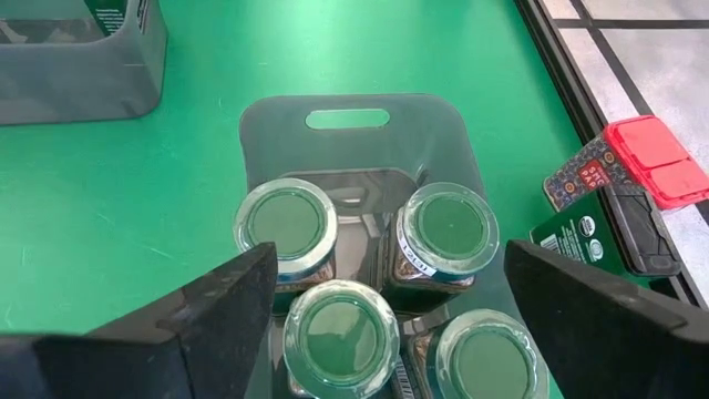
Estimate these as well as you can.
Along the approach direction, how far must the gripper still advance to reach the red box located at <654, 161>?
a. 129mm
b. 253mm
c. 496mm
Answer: a
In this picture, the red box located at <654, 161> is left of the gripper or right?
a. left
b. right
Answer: b
